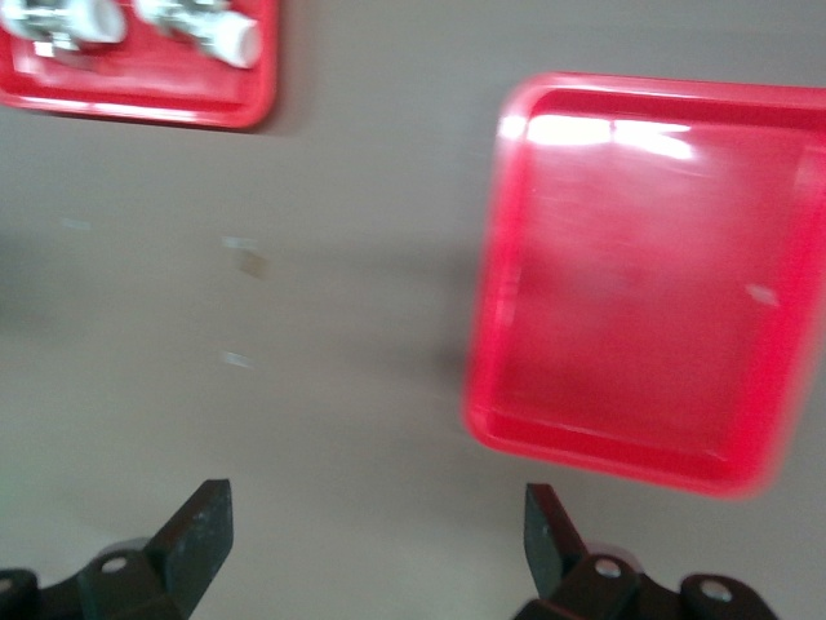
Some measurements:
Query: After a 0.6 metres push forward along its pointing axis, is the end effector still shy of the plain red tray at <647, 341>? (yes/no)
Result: No.
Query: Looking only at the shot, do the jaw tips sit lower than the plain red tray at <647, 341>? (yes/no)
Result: Yes.
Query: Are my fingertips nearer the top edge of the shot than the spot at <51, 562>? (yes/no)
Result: Yes.
